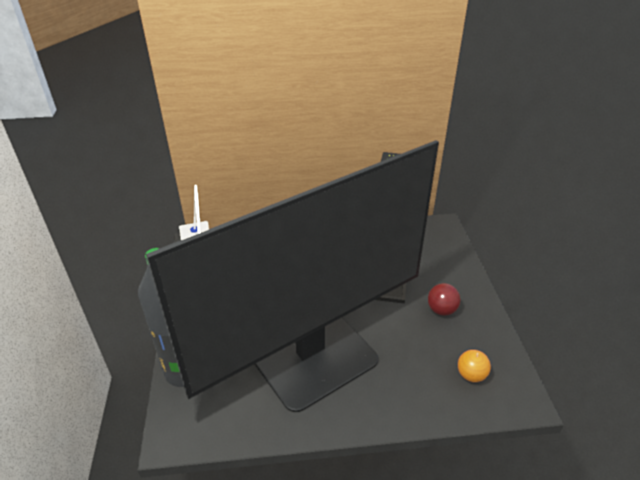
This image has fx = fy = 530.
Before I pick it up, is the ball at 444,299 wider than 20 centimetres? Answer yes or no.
No
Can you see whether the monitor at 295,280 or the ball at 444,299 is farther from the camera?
The ball
